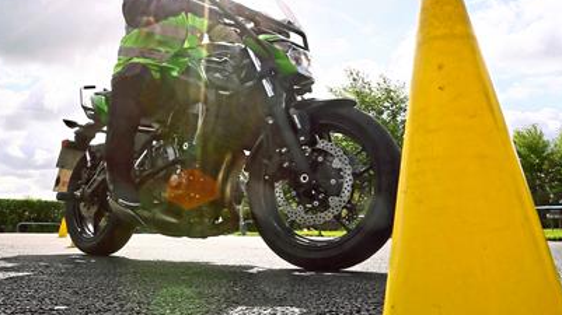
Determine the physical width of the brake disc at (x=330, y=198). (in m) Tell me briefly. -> Just about 0.27 m.
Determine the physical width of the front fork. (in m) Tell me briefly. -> Just about 0.18 m.
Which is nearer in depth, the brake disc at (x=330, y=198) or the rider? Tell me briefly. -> The brake disc, I think.
